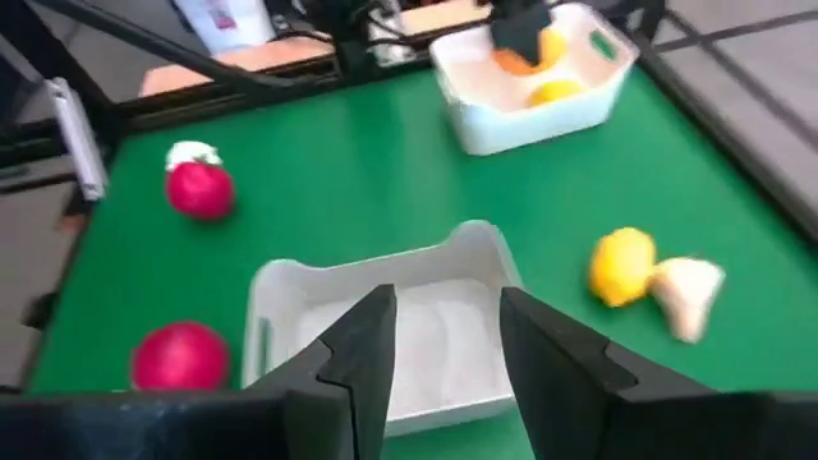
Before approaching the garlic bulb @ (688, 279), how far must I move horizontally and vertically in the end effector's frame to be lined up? 20.6 cm right; 9.1 cm down
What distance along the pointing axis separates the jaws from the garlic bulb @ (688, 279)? 19.3 cm
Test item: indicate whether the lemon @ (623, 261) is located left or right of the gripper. right
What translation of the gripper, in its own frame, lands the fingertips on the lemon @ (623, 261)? 16.2 cm right; 8.4 cm down; 21.1 cm forward
